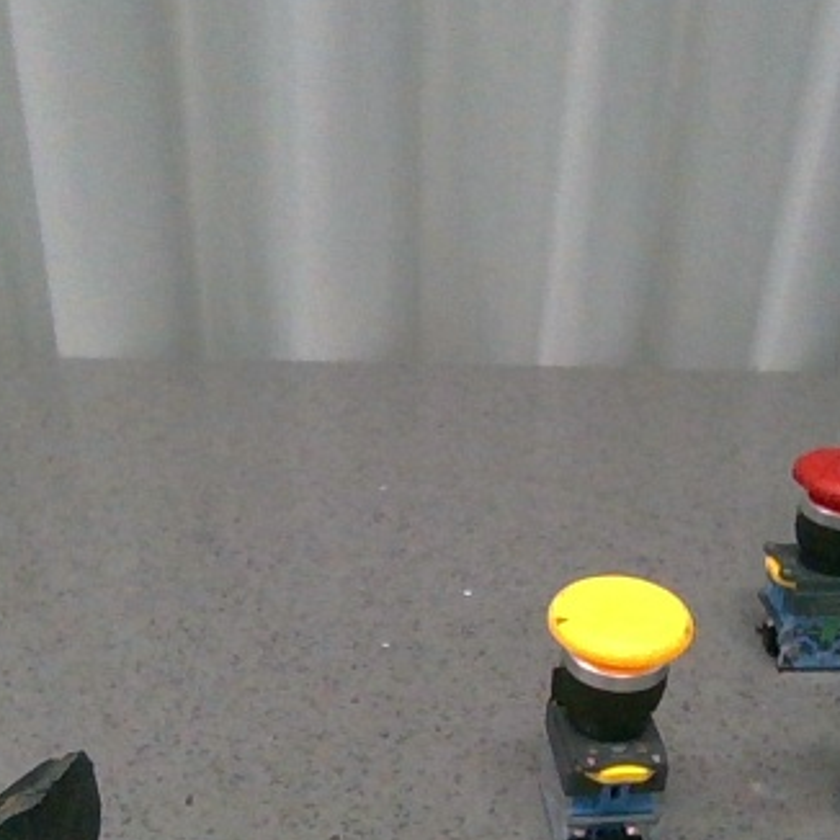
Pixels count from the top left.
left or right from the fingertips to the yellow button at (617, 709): right
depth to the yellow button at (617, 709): 27.5 cm
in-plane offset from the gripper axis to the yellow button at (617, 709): right by 4.6 cm, down by 10.3 cm
